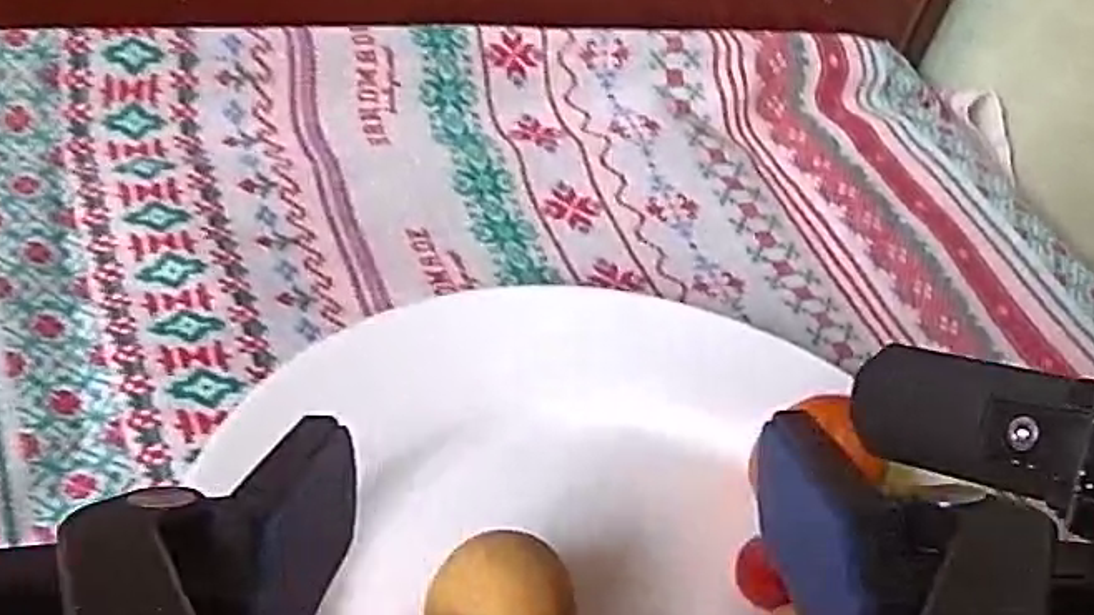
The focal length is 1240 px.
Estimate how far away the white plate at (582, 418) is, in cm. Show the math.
Physical span ≈ 11.2 cm
Edge pixels: (263, 382), (736, 552)
Apparent span = √((736 − 263)² + (552 − 382)²) = 503 px
Distance from the camera = focal length × physical span / apparent span = 1240 × 11.2 / 503 = 27.6 cm
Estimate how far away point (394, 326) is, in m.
0.279
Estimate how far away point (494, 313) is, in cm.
29.3
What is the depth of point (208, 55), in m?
0.327
